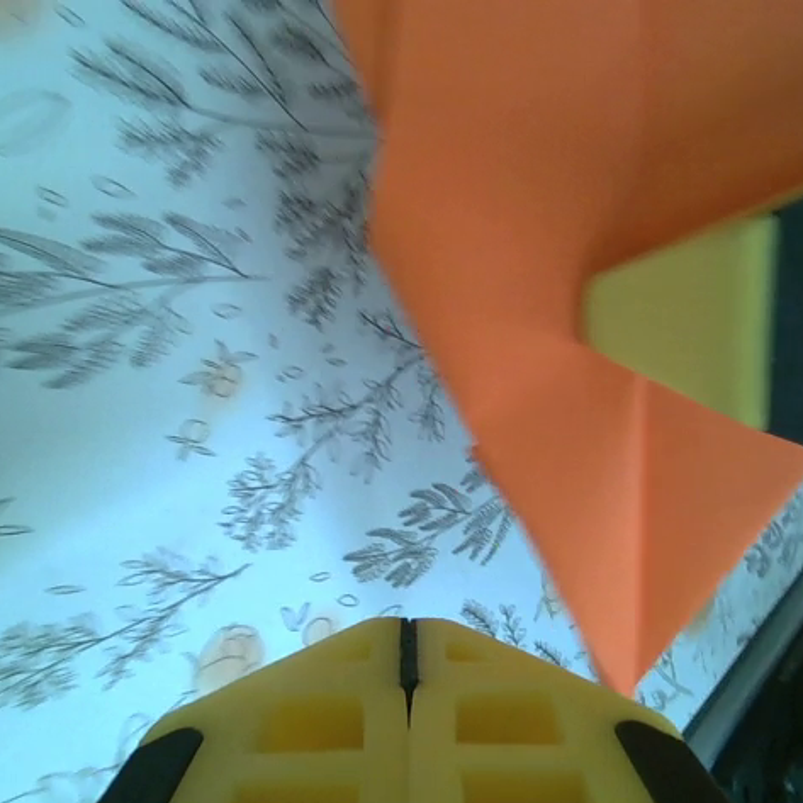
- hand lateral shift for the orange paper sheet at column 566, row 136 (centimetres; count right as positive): 3.1
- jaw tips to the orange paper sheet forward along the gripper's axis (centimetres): 6.8
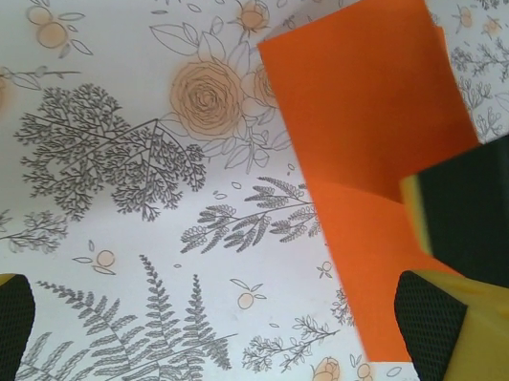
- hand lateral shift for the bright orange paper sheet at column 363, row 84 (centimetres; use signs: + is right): 7.9
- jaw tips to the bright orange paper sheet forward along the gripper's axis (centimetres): 11.8
